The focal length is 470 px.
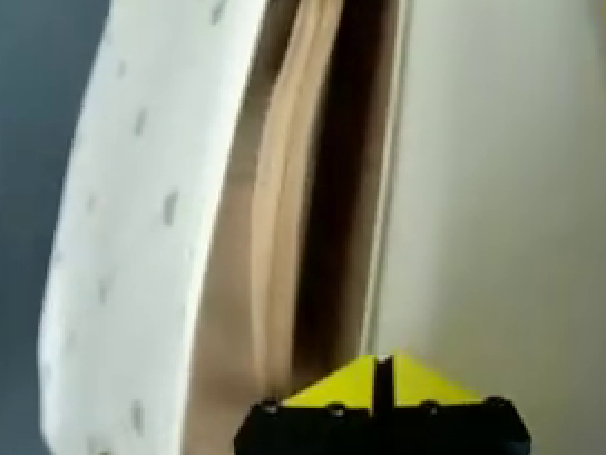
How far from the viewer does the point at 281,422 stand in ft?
0.274

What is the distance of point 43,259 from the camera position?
19.4 centimetres

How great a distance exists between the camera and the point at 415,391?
0.094 metres

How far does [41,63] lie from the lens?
191 millimetres

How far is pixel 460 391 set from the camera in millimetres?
90

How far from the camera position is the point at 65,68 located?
0.199 metres
